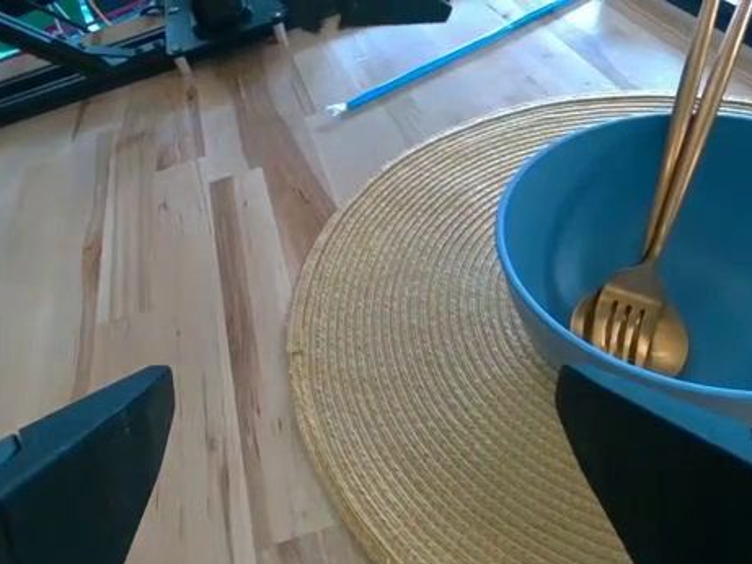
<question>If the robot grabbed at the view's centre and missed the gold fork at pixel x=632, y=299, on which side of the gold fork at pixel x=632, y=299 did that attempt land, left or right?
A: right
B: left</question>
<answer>B</answer>
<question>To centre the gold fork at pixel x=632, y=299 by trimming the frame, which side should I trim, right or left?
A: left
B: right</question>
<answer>A</answer>
